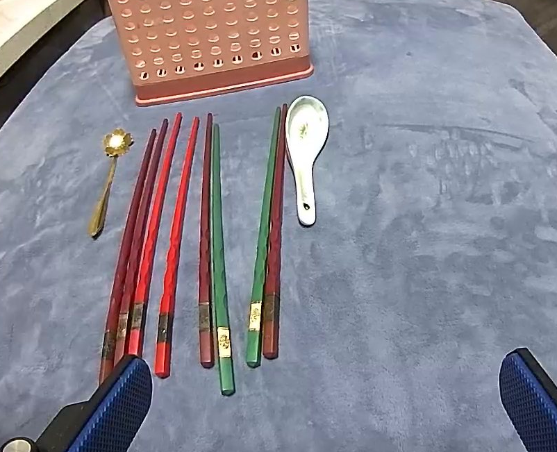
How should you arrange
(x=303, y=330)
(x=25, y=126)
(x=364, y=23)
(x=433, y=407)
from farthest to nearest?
(x=364, y=23) > (x=25, y=126) > (x=303, y=330) > (x=433, y=407)

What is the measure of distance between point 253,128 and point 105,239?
0.16 meters

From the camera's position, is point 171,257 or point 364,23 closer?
point 171,257

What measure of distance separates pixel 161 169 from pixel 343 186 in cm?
14.8

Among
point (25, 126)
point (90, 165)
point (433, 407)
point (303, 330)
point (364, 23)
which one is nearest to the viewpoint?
point (433, 407)

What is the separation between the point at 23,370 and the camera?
0.24 m

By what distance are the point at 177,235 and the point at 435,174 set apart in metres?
0.20

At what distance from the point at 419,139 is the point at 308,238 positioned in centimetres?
13.9

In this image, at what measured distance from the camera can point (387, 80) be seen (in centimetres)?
40.7

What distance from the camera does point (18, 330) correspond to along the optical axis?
26.4 centimetres

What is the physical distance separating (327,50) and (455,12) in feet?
0.76

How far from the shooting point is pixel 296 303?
0.846 feet

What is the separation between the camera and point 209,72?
402 mm

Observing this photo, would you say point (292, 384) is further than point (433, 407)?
Yes

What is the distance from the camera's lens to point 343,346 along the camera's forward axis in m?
0.23

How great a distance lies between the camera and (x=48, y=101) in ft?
1.54

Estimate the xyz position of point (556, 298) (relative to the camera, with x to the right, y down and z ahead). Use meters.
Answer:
(0.177, 0.046, 0.232)

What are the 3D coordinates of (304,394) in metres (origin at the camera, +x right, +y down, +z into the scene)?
(0.013, 0.090, 0.220)

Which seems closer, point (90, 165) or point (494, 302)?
point (494, 302)

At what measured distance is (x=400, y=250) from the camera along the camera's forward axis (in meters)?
0.27

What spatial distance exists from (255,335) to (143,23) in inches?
11.68

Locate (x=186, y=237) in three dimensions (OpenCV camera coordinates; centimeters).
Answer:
(-6.5, 0.8, 30.1)

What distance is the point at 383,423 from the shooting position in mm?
203
